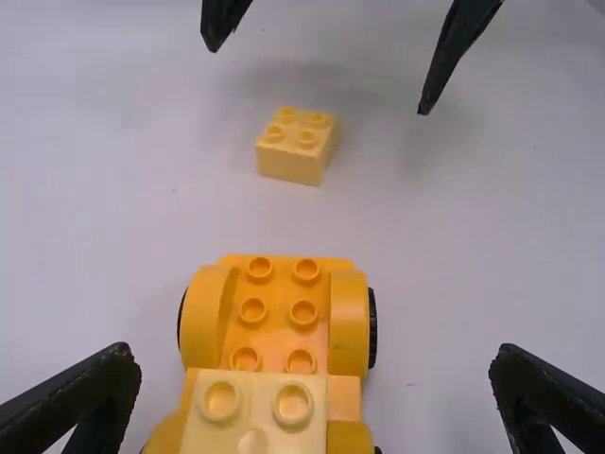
<question>What's the paler yellow block near (297, 144)'s width, in metres?</question>
<answer>0.038 m</answer>
<question>So how far away from us is the paler yellow block near (297, 144) in this picture, in metres?</question>
<answer>0.173 m</answer>
